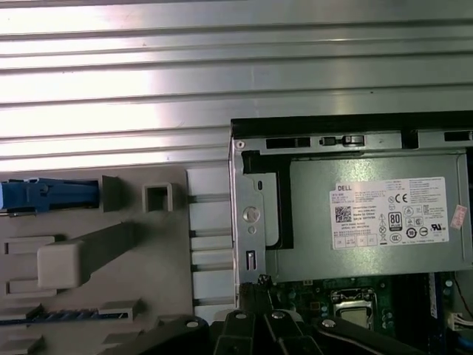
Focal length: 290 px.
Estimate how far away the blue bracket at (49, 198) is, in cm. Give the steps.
Real size ≈ 2.3 cm
Edges: (49, 179), (49, 210)
Size in the image = 210 - 179 = 31 px
Depth = focal length × real size / size in the image = 290 × 2.3 / 31 = 21.5 cm
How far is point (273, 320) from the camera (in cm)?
11.3
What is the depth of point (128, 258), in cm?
33.0
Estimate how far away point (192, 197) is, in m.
0.339
